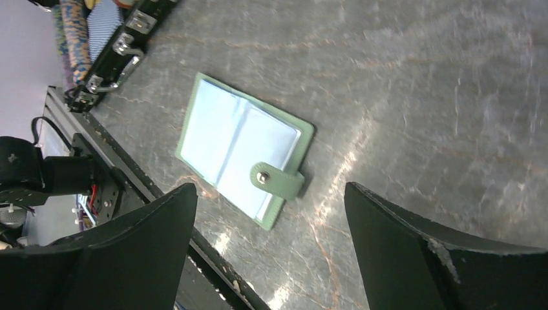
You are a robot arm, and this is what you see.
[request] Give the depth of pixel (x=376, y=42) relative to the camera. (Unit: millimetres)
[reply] I'd estimate 202 millimetres.
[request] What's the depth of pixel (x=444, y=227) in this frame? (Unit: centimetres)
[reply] Looks like 8.7 centimetres.
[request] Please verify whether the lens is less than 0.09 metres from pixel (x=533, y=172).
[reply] no
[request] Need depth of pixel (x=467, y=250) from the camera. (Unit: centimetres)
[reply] Somewhere near 5.8 centimetres.
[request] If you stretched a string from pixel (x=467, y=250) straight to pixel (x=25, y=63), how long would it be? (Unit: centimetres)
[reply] That's roughly 79.7 centimetres.
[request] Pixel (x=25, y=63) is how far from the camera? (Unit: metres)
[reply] 0.582 metres or so.
